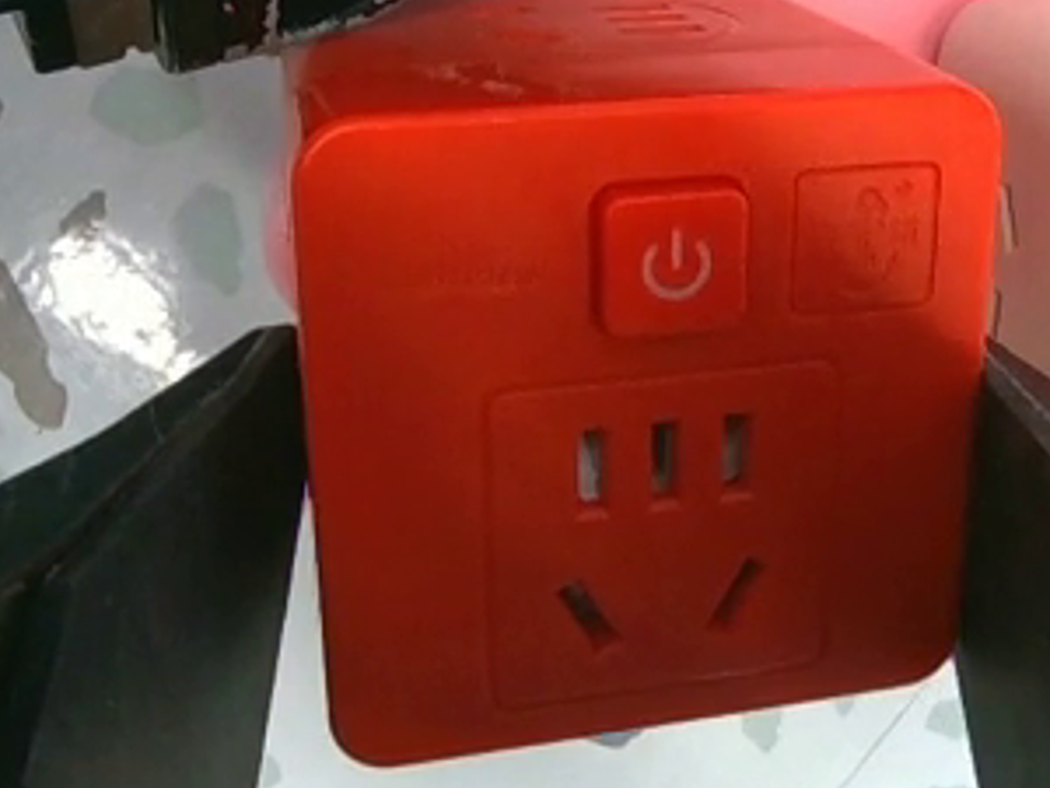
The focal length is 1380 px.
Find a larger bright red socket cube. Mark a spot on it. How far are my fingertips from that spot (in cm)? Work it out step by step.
Where the fingertips would meet: pixel (616, 359), depth: about 14.9 cm
Larger bright red socket cube: pixel (645, 243), depth: about 10.8 cm
Ahead = object depth - fingertip depth = 10.8 - 14.9 = -4.1 cm
Right of the fingertips: about 0.3 cm
Down from the fingertips: about -1.4 cm
Total distance = sqrt(ahead^2 + right^2 + down^2) = sqrt((-4.1)^2 + 0.3^2 + (-1.4)^2) = 4.3 cm
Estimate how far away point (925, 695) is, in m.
0.248
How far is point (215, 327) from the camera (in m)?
0.209
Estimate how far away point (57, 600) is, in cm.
8.3
